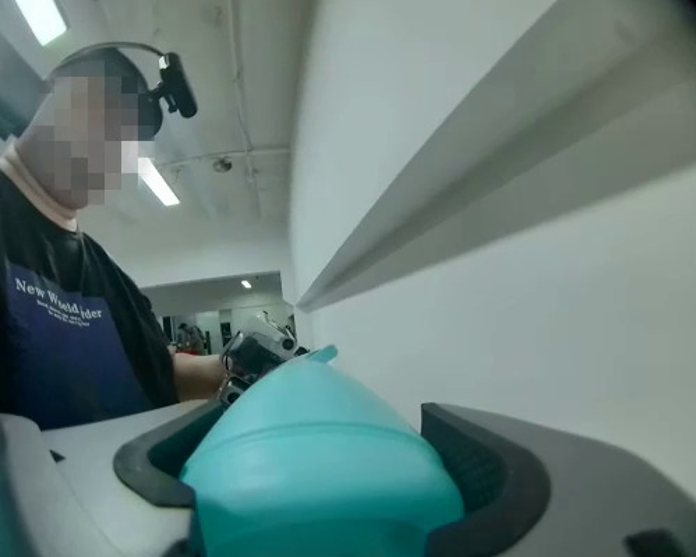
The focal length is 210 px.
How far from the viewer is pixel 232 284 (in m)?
6.466

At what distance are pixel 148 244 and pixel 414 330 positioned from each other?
4.272m

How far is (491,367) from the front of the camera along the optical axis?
376 millimetres

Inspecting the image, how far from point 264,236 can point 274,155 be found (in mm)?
1503

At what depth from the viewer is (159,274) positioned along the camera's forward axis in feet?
8.928

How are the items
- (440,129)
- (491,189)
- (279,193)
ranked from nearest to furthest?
(440,129)
(491,189)
(279,193)

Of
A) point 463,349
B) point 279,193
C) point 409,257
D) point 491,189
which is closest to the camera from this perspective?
point 491,189

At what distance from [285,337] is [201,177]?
3.004 metres

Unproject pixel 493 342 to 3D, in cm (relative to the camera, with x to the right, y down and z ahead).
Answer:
(29.6, 12.0, 37.9)

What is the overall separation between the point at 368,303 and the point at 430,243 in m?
0.476

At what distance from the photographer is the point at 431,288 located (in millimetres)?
560

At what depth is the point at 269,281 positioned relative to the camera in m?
6.920

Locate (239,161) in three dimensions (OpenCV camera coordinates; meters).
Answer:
(-1.288, -1.489, 2.258)

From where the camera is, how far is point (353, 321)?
117.4cm

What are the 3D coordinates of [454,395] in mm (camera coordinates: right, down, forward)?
(280, 290, 471)

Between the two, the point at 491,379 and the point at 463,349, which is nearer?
the point at 491,379

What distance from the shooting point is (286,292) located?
3253mm

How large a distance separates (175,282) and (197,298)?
11.886 ft

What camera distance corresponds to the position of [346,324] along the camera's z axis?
130.2 centimetres

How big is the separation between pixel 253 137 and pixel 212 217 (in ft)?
6.099

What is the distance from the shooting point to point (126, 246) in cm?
258.6

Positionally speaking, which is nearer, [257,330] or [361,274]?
[257,330]
